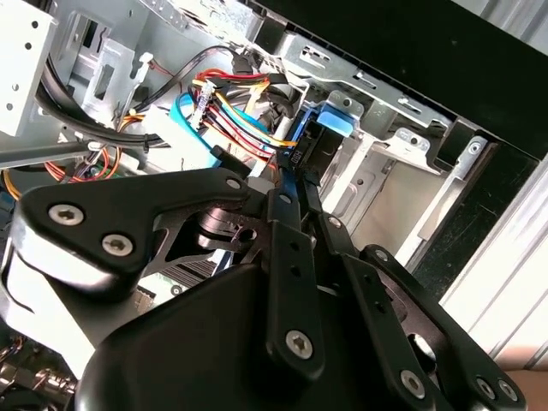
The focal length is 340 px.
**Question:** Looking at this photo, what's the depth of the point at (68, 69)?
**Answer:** around 30.4 centimetres

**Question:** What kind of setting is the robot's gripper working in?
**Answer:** It is working inside an open metal computer case with wires and parts in it.

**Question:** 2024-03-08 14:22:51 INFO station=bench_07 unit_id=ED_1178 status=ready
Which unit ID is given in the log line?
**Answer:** ED_1178

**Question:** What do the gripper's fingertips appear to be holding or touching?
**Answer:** They appear to be at a black connector-like part with blue pieces, near some coloured wires.

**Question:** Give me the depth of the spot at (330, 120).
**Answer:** around 15.7 centimetres

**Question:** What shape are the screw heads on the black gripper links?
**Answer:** The screw heads are round.

